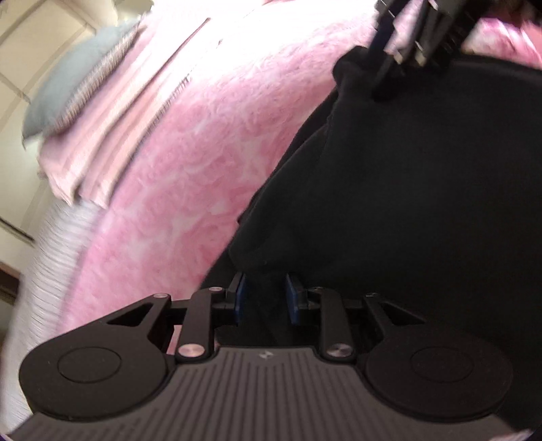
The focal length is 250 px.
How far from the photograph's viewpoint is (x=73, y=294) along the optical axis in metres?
0.461

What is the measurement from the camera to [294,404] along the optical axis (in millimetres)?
44

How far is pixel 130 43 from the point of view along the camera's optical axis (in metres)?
0.434

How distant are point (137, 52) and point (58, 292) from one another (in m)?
0.618

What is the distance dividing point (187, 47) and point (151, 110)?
212mm

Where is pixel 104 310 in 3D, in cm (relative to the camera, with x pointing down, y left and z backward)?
(15.8, 32.0, -38.7)

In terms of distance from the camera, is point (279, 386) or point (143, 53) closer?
point (279, 386)

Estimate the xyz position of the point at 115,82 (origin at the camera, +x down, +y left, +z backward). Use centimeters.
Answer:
(-35.6, 38.9, -46.1)

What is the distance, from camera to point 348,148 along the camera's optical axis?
0.161 meters

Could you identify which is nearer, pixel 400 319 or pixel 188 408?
pixel 188 408

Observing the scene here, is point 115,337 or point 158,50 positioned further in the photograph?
point 158,50

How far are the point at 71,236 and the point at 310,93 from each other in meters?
0.603

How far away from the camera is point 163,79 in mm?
562

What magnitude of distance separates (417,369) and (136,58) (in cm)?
72.0

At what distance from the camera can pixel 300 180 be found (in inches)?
6.62

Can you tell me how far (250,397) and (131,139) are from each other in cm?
69.3

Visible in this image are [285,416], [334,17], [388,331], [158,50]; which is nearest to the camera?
[285,416]

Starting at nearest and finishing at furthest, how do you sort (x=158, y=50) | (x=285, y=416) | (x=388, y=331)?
(x=285, y=416) < (x=388, y=331) < (x=158, y=50)

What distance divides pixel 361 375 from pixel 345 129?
15.5 centimetres

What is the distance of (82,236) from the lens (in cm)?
49.6

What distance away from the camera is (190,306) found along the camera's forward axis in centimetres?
8.8

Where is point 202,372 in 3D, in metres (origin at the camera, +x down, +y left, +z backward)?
(0.035, 0.017, -0.053)

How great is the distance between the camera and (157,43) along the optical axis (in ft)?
1.553
